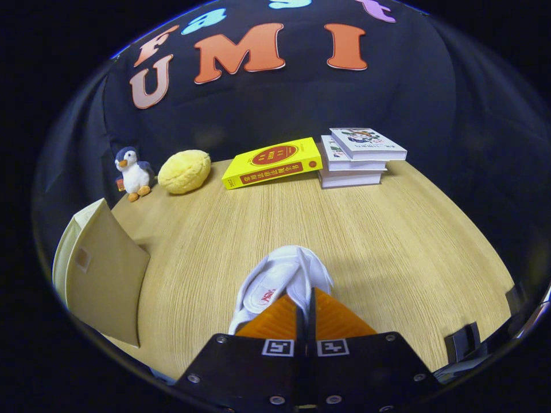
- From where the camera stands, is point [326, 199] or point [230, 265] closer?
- point [230, 265]
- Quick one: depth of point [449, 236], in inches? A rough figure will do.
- 9in
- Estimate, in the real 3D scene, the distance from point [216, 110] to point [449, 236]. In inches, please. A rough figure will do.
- 32in
